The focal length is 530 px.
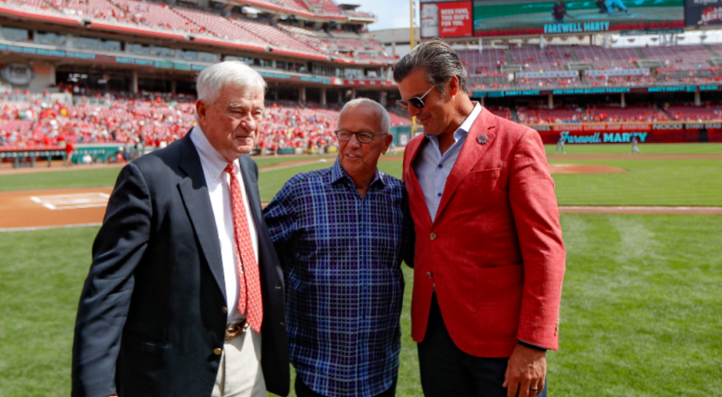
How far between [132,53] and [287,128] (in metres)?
13.6

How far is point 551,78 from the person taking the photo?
184ft

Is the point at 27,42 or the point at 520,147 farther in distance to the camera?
the point at 27,42

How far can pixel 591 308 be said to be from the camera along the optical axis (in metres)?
5.95

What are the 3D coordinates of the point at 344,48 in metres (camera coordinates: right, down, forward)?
(-1.96, -17.90, 64.15)

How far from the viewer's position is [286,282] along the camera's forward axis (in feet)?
9.73

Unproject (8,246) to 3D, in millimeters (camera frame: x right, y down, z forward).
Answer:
(-6208, 855, 9297)

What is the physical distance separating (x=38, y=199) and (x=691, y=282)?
53.6 feet

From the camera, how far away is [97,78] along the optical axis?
146ft

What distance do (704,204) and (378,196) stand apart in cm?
1233

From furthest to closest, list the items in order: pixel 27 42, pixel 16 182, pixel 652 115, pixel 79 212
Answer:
pixel 652 115 > pixel 27 42 > pixel 16 182 > pixel 79 212

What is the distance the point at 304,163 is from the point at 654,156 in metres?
18.9

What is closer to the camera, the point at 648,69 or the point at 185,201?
the point at 185,201

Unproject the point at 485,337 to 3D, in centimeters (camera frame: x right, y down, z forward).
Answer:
(55, 61, 236)

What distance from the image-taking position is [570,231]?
9884 millimetres

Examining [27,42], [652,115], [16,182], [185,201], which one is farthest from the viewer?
[652,115]

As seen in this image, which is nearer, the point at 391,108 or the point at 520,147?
the point at 520,147

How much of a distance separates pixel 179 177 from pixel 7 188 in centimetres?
1975

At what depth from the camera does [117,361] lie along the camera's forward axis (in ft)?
7.46

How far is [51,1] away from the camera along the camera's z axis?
39726mm

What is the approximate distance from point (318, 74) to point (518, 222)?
59251mm

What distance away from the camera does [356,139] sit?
2.76 m

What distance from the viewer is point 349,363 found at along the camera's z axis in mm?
2658
